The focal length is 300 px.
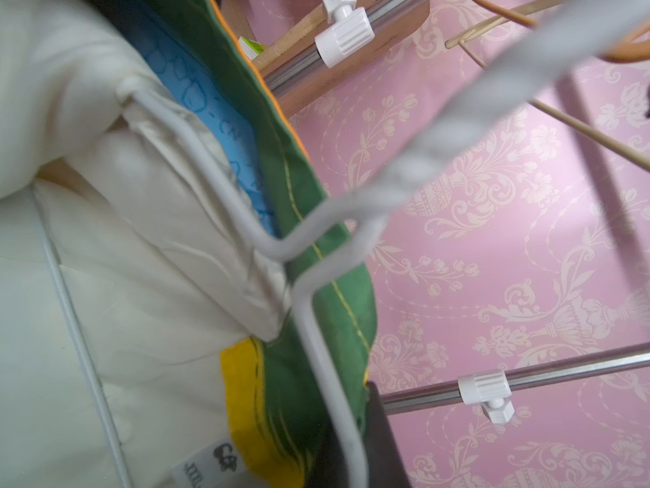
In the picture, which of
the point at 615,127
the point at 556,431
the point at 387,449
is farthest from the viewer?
the point at 556,431

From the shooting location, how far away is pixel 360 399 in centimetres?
7.7

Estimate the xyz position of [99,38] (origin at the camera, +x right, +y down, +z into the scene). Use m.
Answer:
(-0.061, -0.052, 0.085)

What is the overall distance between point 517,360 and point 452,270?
18.7 centimetres

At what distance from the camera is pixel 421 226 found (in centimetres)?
52.3

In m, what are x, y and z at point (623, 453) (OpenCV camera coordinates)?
(0.506, 0.330, 0.466)

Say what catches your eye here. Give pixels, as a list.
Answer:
- white hanger (304, 292)

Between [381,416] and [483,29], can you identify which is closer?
[381,416]

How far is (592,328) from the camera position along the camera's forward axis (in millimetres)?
448

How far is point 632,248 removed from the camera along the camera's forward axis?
0.405 metres

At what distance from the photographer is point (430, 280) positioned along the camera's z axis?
21.09 inches

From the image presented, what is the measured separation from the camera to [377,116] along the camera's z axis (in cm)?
51.5

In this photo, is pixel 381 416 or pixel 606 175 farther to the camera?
pixel 606 175

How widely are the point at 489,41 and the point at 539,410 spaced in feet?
1.948

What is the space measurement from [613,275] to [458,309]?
0.783ft

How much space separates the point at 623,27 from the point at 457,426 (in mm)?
684

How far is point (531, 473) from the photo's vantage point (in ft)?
1.756

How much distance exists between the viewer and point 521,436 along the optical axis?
1.736 ft
